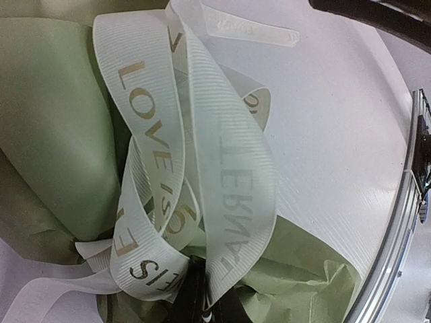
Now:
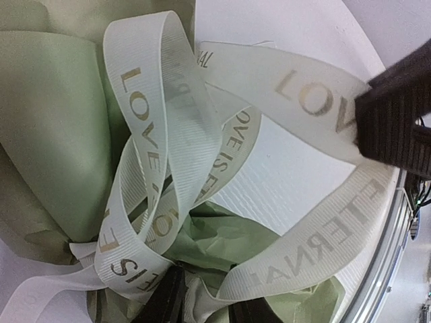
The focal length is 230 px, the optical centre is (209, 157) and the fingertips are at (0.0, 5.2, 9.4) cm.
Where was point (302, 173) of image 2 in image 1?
[307, 154]
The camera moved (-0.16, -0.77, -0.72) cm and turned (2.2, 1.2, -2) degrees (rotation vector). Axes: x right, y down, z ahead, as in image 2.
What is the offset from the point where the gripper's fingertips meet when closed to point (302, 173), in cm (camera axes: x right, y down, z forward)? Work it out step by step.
In image 1: (307, 154)
Lens distortion: small
With the camera's turn undone = (307, 154) rotated by (-2.2, -1.2, 2) degrees = (301, 166)
Parallax in y = 166 - 173 = -7 px, too small to triangulate
Depth ~ 21.6 cm
Right of the camera ~ 9.2 cm
Down from the camera ~ 1.7 cm
Offset = (right, down, depth) - fingertips = (9.2, 1.7, 21.6) - (0.0, 5.2, 9.4) = (9.2, -3.5, 12.2) cm
Between the fingers? no
